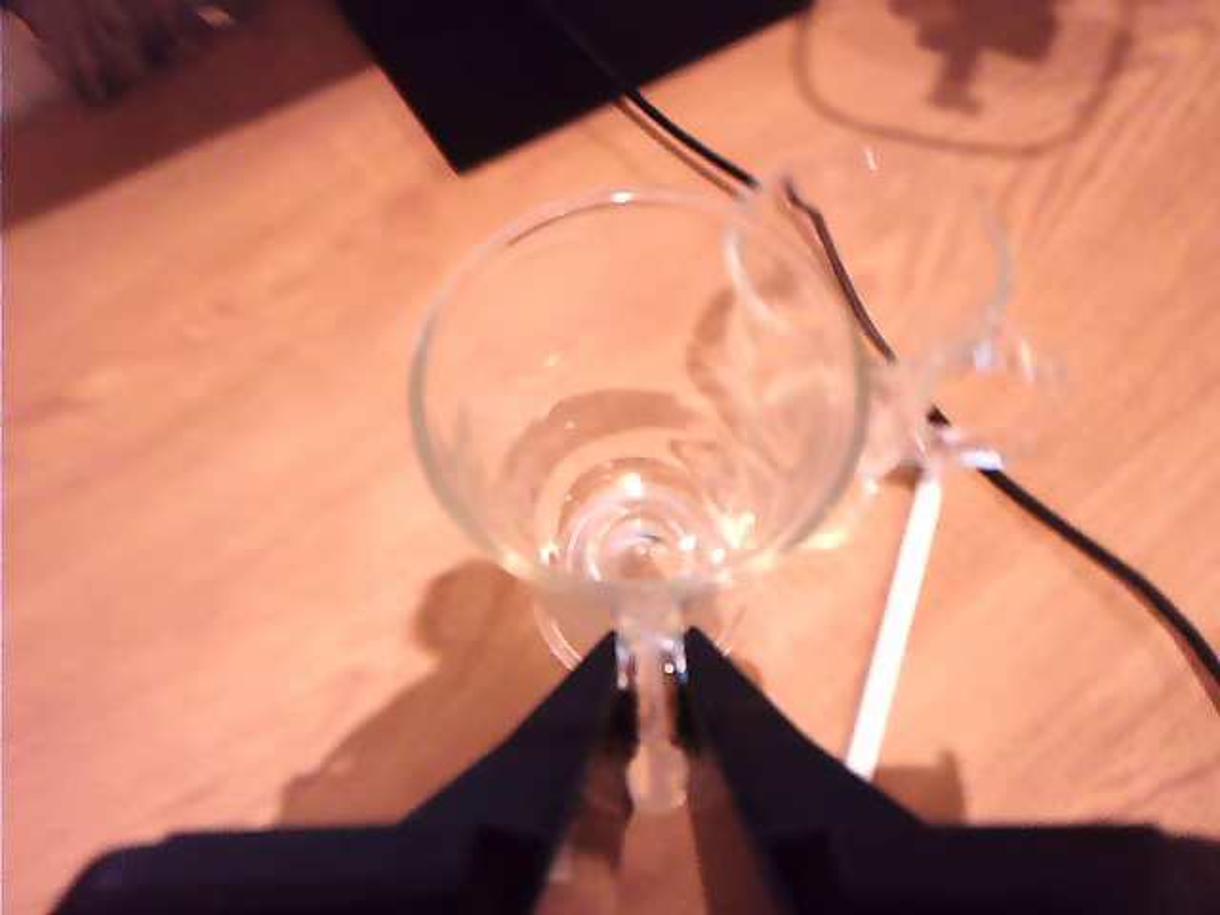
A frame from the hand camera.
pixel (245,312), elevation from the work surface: 0.0cm
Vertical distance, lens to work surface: 26.3cm
